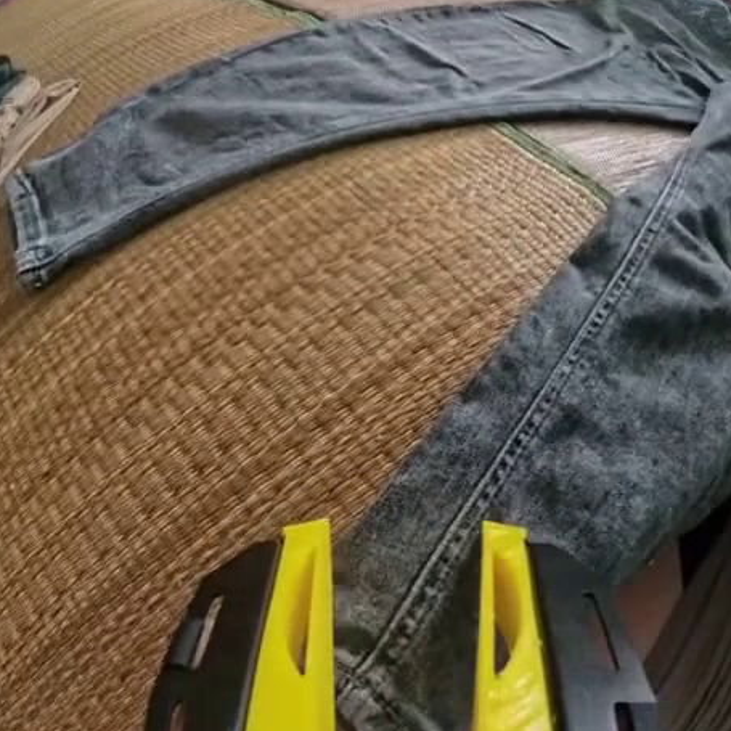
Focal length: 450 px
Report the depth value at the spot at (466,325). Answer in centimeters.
The depth is 29.6 cm.
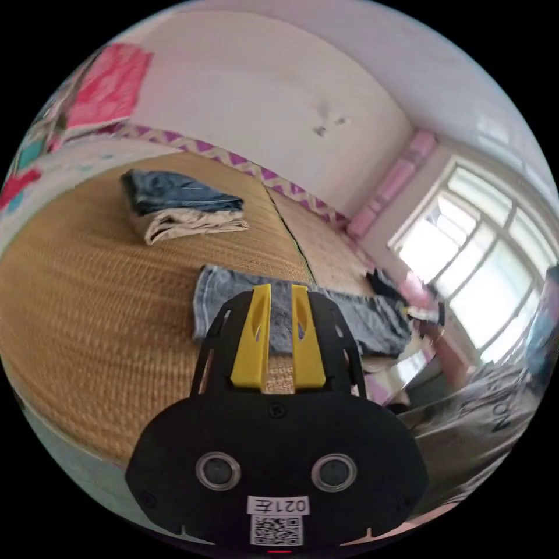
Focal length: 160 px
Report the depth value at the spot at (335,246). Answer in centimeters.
The depth is 145.8 cm.
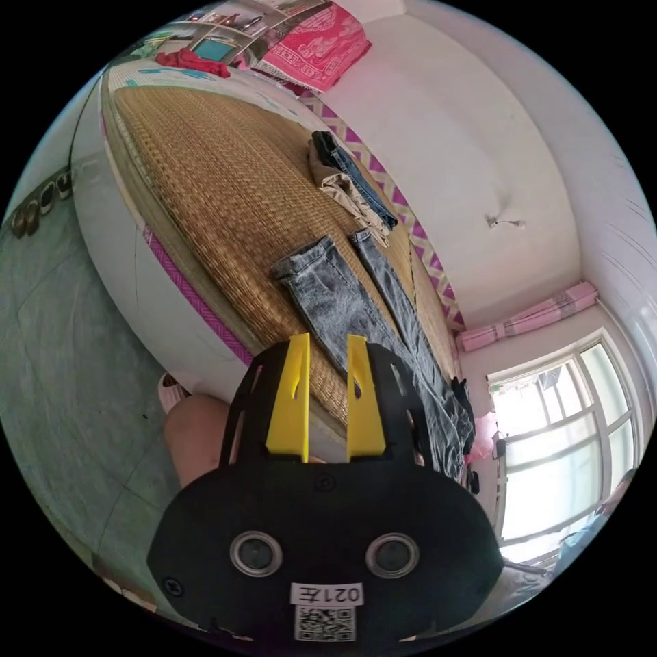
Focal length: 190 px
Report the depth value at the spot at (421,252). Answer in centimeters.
The depth is 228.4 cm.
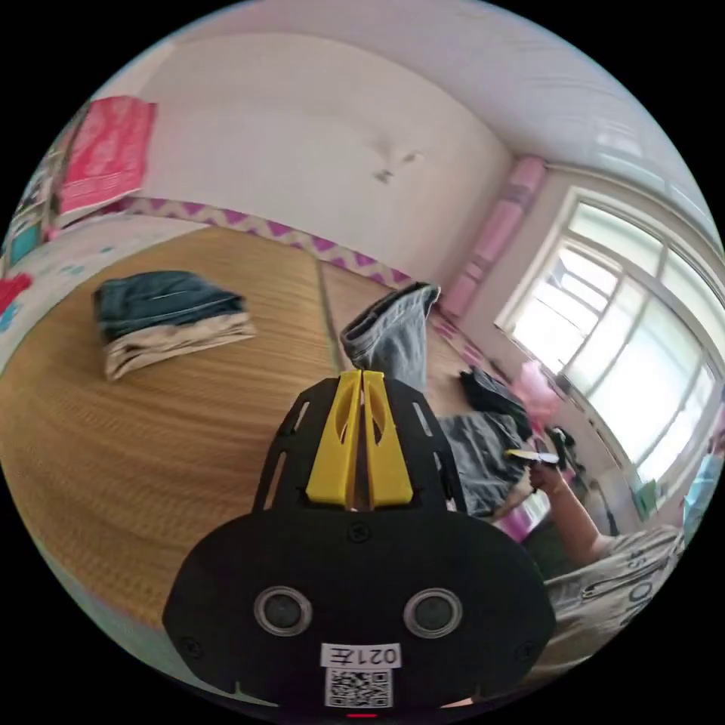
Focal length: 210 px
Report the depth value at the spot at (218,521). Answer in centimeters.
The depth is 23.6 cm.
